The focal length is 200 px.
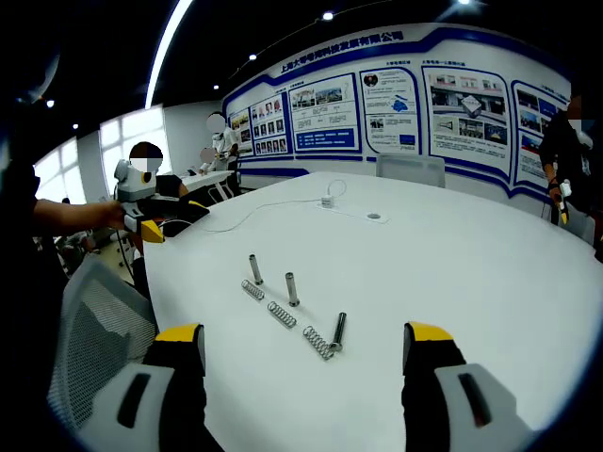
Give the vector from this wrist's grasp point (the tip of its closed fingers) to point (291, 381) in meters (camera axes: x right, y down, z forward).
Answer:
(-0.019, 0.106, 0.055)

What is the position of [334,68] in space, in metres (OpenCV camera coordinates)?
(0.383, -2.121, 1.873)

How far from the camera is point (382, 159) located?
1.067 meters

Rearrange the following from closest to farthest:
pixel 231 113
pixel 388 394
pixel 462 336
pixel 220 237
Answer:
pixel 388 394, pixel 462 336, pixel 220 237, pixel 231 113

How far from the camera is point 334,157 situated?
8.406ft

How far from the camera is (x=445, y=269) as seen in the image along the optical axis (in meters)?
0.315

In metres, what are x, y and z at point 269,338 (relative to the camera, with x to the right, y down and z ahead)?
(-0.047, 0.141, 0.240)

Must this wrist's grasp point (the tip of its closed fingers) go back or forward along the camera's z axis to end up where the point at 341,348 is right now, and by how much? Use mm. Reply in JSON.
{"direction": "forward", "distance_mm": 88}

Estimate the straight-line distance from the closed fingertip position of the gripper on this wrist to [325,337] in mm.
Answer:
136

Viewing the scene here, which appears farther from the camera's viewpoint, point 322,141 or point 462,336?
point 322,141

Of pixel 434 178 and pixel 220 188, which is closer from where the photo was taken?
pixel 434 178

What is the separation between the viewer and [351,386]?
167 mm

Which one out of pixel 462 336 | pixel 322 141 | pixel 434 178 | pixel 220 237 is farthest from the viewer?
pixel 322 141

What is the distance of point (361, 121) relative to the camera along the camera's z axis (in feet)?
6.710

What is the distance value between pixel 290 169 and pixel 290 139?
51.4 centimetres

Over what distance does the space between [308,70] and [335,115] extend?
0.872m

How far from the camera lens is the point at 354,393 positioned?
0.521 ft

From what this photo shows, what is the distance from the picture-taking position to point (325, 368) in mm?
194

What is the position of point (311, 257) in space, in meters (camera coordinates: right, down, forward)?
(0.013, 0.049, 0.415)

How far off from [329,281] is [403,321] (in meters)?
0.148

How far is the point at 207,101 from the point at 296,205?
16.293ft

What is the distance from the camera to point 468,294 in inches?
9.67

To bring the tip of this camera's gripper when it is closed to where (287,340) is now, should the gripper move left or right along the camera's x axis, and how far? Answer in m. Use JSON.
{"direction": "left", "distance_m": 0.027}

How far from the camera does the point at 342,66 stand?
1.798 meters

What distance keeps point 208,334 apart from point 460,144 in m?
2.259

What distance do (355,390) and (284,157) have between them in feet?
11.381

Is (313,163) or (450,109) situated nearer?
(450,109)
